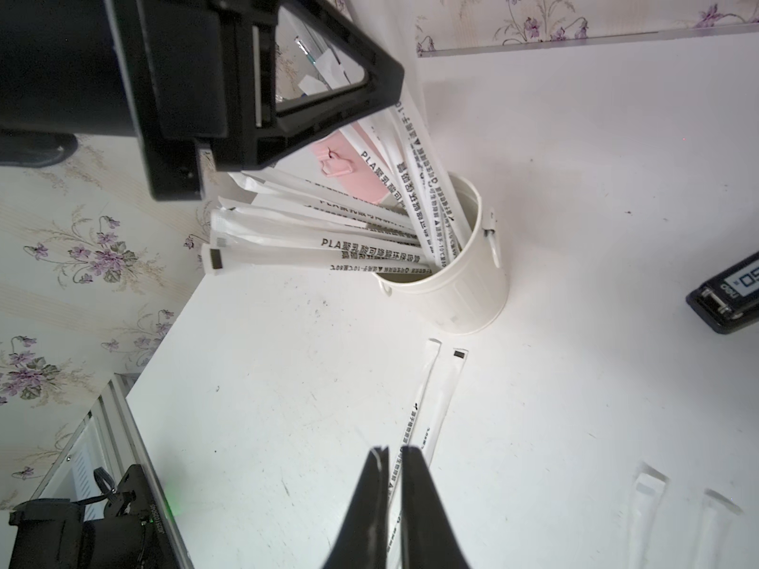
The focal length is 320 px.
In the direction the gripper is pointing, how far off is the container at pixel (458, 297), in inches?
5.9

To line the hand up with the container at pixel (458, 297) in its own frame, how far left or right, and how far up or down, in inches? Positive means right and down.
(2.1, 1.2)

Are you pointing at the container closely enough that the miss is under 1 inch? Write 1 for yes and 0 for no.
0

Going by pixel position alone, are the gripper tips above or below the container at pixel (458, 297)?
below

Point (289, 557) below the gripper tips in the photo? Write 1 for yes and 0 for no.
1

